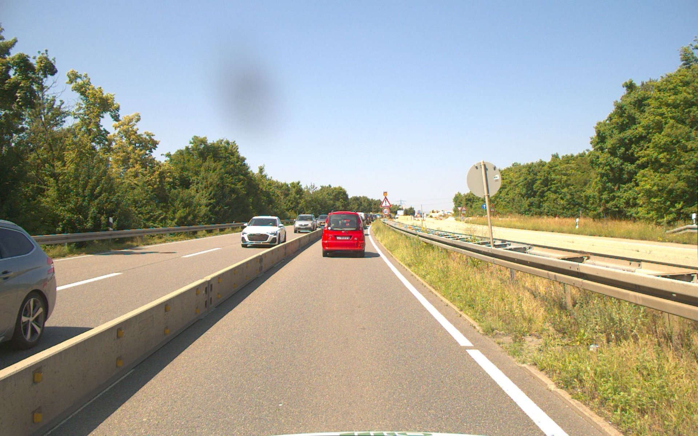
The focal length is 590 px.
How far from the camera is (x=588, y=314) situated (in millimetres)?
7630

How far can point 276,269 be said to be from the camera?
16884 mm

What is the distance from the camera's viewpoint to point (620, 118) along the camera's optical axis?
4566 centimetres

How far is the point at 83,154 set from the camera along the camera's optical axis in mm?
35226

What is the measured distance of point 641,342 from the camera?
5.80m

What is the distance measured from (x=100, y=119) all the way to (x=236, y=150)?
27.8m

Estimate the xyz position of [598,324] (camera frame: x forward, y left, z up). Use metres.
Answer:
(7.13, -2.96, -1.27)

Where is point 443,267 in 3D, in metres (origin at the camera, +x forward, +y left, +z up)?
(13.74, -2.08, -1.20)

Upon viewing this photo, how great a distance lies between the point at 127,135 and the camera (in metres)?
46.2

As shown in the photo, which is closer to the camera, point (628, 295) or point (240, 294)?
point (628, 295)

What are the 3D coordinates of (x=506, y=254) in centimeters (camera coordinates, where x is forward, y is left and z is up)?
(1029, -266, -67)

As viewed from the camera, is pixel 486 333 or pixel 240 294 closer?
pixel 486 333

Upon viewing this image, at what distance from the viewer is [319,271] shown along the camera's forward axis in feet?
54.0

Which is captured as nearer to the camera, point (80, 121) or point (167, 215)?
point (80, 121)

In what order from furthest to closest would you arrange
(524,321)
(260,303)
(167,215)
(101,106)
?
(167,215) → (101,106) → (260,303) → (524,321)

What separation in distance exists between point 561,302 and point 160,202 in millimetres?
43440

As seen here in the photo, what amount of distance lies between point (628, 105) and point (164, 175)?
1450 inches

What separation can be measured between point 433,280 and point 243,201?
172ft

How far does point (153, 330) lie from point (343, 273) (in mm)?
9729

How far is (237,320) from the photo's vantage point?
8601 millimetres

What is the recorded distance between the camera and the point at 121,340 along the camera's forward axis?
5.36m

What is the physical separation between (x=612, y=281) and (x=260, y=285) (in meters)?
8.18

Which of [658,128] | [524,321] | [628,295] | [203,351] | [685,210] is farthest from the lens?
[658,128]
